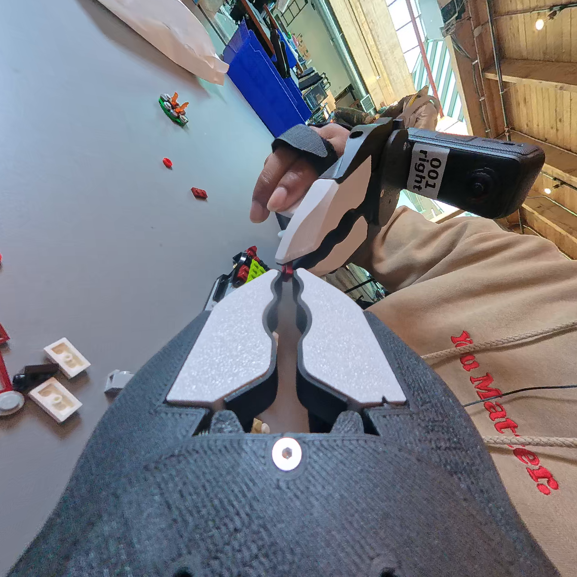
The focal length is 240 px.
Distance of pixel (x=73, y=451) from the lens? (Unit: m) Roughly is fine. 0.10 metres
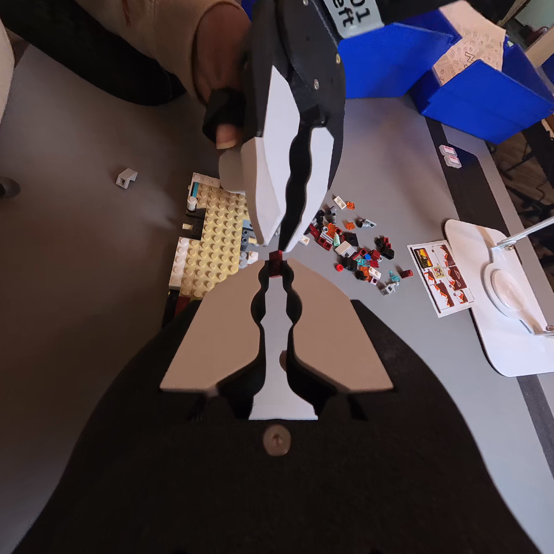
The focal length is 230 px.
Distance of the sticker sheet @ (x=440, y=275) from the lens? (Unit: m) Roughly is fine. 0.31 metres
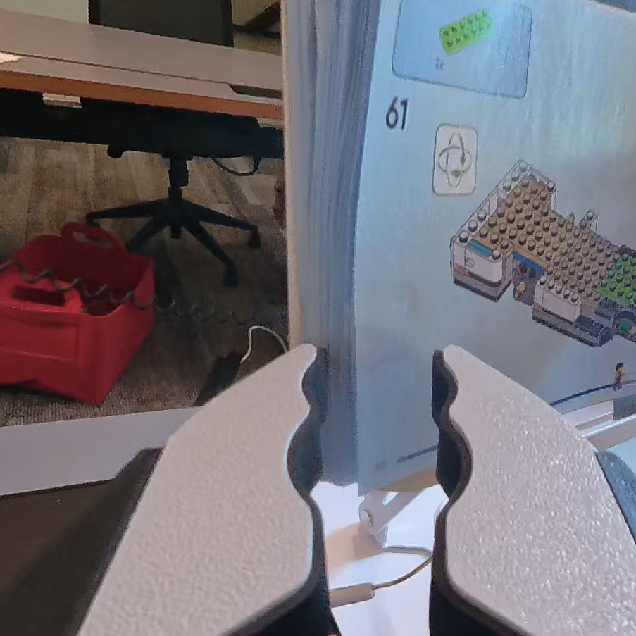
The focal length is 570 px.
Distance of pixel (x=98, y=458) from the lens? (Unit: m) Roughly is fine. 0.37 metres
